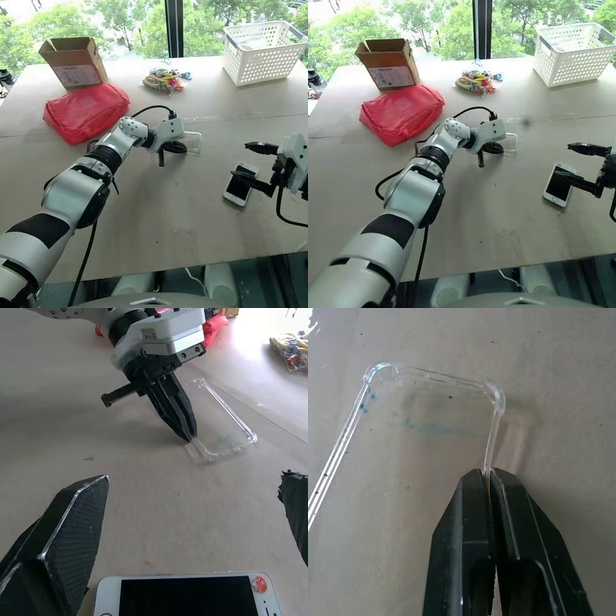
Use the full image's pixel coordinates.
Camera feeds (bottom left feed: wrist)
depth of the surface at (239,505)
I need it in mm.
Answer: Somewhere near 217 millimeters.
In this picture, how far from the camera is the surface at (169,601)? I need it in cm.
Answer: It's about 16.3 centimeters away.
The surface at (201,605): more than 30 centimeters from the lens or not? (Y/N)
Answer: N
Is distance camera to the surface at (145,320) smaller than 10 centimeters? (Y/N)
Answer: N
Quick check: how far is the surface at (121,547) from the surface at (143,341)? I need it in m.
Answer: Roughly 0.170 meters.
